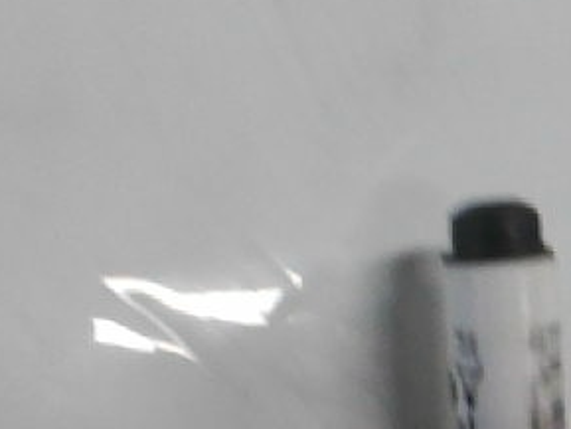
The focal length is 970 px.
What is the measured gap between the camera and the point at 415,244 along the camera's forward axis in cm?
15.8

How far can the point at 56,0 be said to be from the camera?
5.32 inches

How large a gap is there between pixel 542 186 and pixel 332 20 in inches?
1.89

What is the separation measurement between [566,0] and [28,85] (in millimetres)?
90

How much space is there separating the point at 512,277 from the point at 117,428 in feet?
0.200

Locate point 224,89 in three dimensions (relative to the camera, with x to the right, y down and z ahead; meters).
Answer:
(-0.009, -0.018, 0.145)

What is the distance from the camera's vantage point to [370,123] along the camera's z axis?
0.504 ft

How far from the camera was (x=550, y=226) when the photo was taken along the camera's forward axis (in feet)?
0.553

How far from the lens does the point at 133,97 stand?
0.140 metres

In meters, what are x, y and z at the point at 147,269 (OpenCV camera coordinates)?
(-0.020, 0.008, 0.142)

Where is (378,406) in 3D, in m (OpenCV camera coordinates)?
(0.015, 0.031, 0.158)

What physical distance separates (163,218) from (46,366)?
0.085ft

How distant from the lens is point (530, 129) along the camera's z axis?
165 millimetres

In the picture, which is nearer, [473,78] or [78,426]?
[78,426]

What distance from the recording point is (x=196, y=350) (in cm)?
14.6

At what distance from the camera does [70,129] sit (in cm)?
13.7

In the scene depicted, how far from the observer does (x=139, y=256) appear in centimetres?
14.2

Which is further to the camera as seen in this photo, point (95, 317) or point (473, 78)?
point (473, 78)

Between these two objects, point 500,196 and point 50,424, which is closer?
point 50,424

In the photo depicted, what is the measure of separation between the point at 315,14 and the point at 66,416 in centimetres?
6.9

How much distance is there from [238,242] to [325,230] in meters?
0.014
